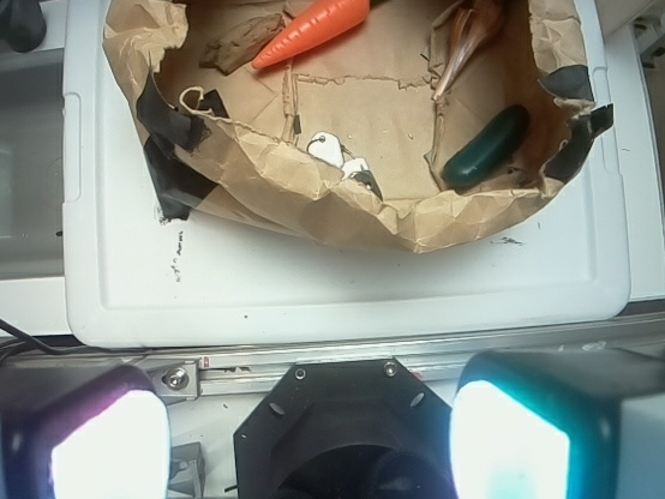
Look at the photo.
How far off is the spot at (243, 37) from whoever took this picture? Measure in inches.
11.4 in
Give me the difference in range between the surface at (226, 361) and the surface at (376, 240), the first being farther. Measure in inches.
3.5 in
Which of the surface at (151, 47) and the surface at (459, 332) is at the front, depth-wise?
the surface at (151, 47)
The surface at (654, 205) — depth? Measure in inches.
11.8 in
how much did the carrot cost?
i can't tell what it cost from a photo.
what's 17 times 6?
17 times 6 is 102.
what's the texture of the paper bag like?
it's crinkled and creased, with rough, torn-looking edges.
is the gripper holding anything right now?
no, there's nothing between the gripper's fingers.
